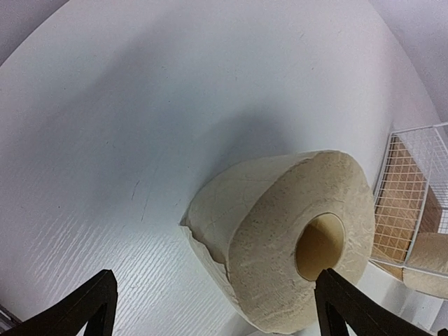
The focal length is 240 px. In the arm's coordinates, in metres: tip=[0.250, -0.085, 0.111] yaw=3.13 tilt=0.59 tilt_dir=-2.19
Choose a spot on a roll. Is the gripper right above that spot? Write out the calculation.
Roll: pixel (294, 245)
Spot straight below the gripper: (170, 228)
Offset right in the picture ≈ 0.046 m
Offset up in the picture ≈ 0.011 m, ignoring height (the point only appears below the landing spot because of the viewpoint)
Picture right, in the arm's axes = (cos(yaw), sin(yaw)) = (cos(3.13), sin(3.13)) = (-1.000, 0.012)
Picture up, in the arm's axes = (-sin(yaw), cos(yaw)) = (-0.012, -1.000)
Move = offset right * picture right + offset up * picture up = 0.046 * (-1.000, 0.012) + 0.011 * (-0.012, -1.000) = (-0.046, -0.010) m
Goal = tip + move = (0.250, -0.085) + (-0.046, -0.010) = (0.204, -0.095) m
Distance to move = sqrt((-0.046)^2 + (-0.010)^2) = 0.047 m
Lined up (within 0.02 m)? 0.047 >= 0.02, so no
